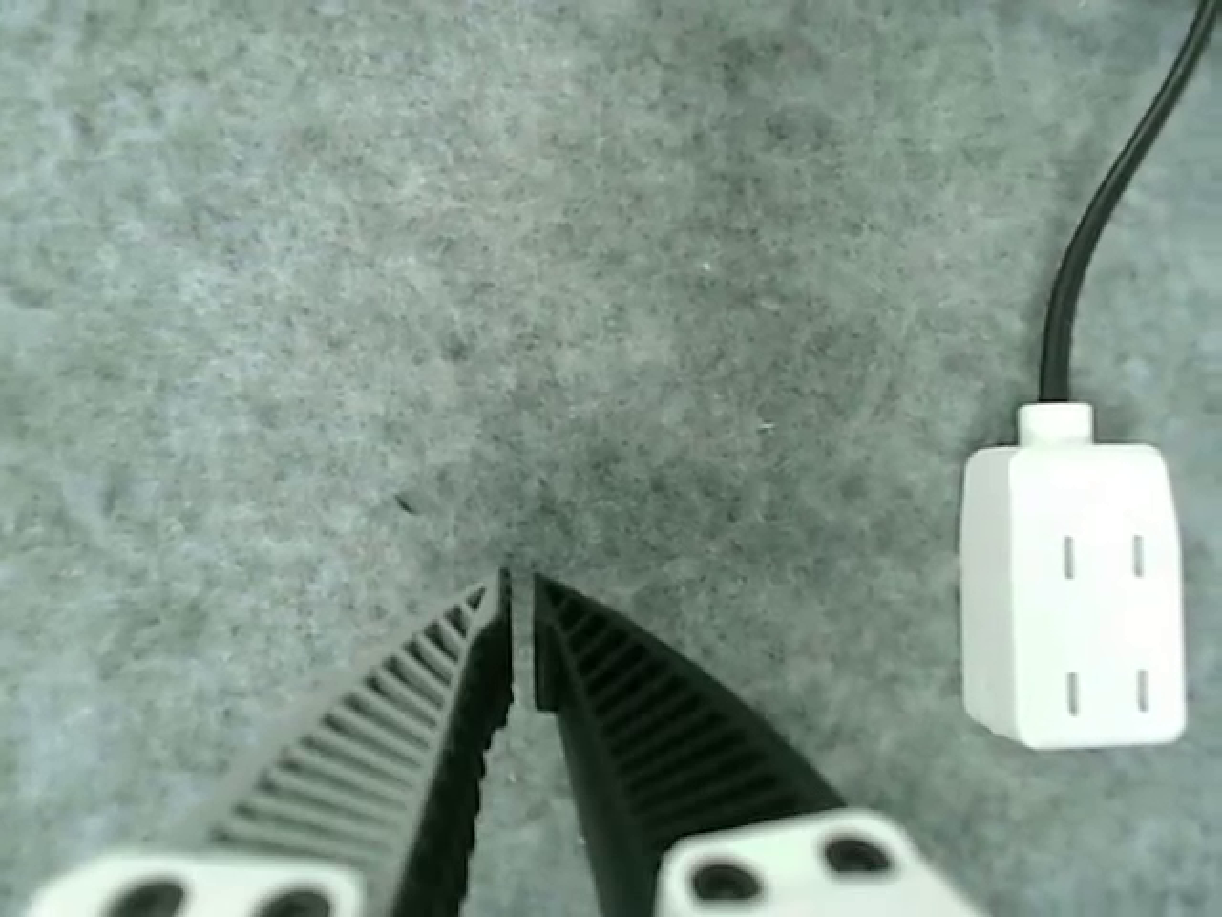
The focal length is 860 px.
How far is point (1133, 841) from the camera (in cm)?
16.2
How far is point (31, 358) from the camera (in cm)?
13.7
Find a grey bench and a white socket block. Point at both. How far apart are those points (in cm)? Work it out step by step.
Grey bench: at (342, 230), depth ≈ 14.4 cm
White socket block: at (1066, 595), depth ≈ 13.9 cm
Gap in the image plane ≈ 13.2 cm
Depth gap = 14.4 - 13.9 = 0.5 cm
Total distance = √(gap in the image plane² + depth gap²) = √(13.2² + 0.5²) = 13.2 cm
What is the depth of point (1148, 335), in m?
0.164
